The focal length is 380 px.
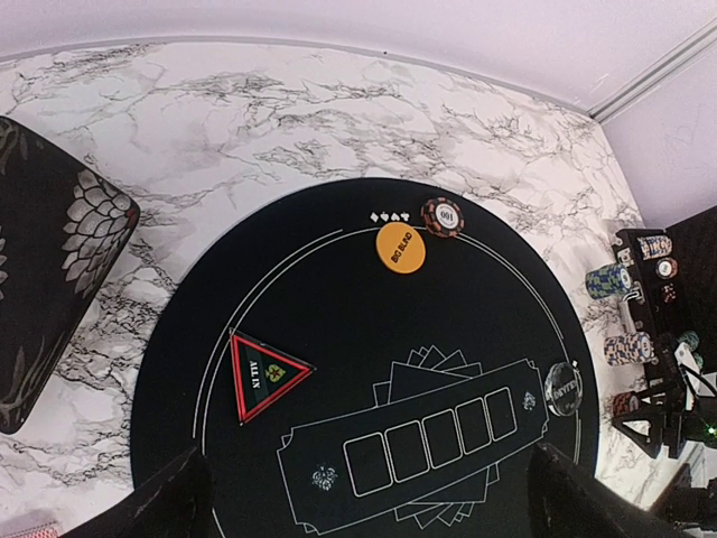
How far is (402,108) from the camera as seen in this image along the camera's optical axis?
405mm

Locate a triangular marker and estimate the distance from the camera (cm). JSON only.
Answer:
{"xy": [263, 373], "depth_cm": 25.8}

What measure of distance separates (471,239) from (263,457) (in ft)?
0.922

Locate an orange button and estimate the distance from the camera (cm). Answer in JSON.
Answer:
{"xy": [400, 248], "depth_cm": 33.5}

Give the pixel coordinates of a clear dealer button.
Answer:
(564, 387)

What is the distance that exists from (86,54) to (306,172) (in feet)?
0.903

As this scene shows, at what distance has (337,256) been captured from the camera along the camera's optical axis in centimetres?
31.1

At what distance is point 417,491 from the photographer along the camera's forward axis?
27.5 cm

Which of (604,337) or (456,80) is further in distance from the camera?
(456,80)

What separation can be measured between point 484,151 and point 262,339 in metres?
0.348

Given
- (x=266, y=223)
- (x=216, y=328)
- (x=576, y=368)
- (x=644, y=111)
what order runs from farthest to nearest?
(x=644, y=111) > (x=576, y=368) > (x=266, y=223) > (x=216, y=328)

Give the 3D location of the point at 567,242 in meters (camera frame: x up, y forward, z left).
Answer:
(0.045, 0.458, -0.271)

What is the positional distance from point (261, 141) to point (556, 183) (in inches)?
16.12

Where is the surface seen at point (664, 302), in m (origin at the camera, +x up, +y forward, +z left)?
(-0.046, 0.529, -0.534)

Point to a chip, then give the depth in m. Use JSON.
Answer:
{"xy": [441, 218], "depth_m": 0.353}

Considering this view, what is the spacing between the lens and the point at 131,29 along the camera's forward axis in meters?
0.297

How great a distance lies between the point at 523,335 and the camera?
1.212 feet

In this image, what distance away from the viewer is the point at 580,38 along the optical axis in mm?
460

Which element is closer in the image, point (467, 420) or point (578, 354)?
point (467, 420)

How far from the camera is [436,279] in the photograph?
344mm

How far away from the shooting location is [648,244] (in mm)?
515
